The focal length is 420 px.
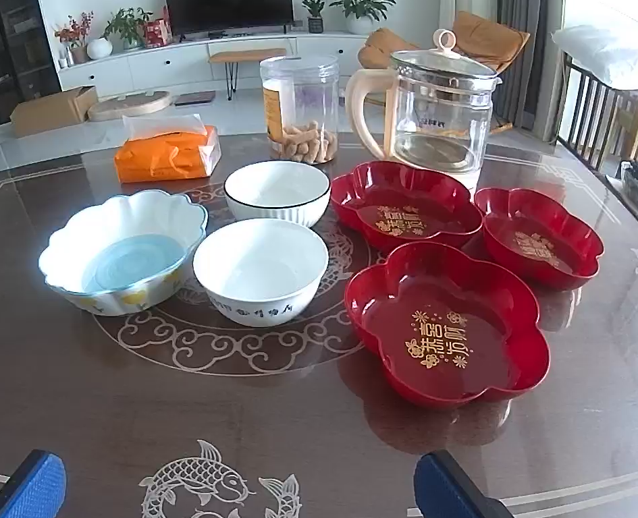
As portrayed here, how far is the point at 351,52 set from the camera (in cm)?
265.4

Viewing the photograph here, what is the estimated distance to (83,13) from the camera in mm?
2382

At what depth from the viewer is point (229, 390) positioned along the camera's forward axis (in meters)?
0.303

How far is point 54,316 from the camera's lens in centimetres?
35.8

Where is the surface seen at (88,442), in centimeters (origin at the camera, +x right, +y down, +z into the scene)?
(-17.1, 13.5, 25.4)

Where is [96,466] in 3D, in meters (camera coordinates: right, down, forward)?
(-0.158, 0.147, 0.240)

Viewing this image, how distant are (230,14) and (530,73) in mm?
2000

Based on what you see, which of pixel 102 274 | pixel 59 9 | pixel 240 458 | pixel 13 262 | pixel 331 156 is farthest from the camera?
pixel 59 9

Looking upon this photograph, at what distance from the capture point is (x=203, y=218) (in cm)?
39.8

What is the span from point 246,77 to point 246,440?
9.203ft

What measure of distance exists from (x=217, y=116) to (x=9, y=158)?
1.452 metres

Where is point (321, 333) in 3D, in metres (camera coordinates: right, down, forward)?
(0.003, 0.064, 0.355)

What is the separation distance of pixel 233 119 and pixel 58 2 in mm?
1802

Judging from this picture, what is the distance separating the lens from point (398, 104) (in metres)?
0.547

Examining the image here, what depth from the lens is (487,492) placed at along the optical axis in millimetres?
244

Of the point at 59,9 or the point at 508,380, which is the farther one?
the point at 59,9

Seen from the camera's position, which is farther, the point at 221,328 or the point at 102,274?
the point at 102,274

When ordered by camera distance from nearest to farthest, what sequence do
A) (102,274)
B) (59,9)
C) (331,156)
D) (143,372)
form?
(143,372)
(102,274)
(331,156)
(59,9)

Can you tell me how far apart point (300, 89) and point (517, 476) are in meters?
0.524

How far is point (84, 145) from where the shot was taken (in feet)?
7.101

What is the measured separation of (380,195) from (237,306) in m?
0.282

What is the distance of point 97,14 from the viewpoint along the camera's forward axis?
2.415m

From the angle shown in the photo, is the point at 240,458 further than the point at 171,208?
No
